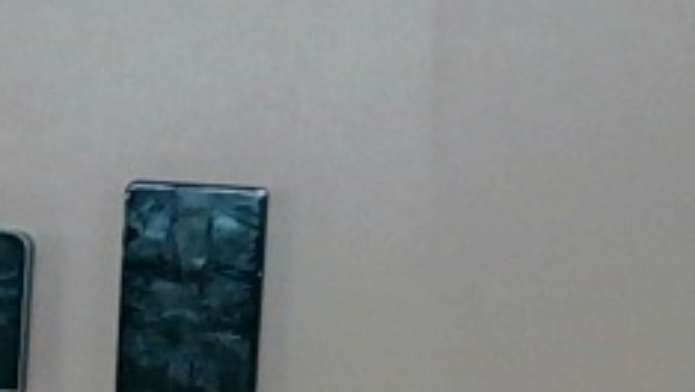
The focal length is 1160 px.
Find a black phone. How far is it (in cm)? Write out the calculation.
Pixel: (194, 236)
Opposite edges: (120, 333), (257, 341)
Size in the image = √((257 - 120)² + (341 - 333)²) = 137 px
Physical size ≈ 6.9 cm
Distance from the camera = focal length × physical size / size in the image = 1160 × 6.9 / 137 = 58.4 cm
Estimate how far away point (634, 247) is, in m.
0.58
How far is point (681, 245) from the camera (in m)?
0.58
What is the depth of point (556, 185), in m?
0.58
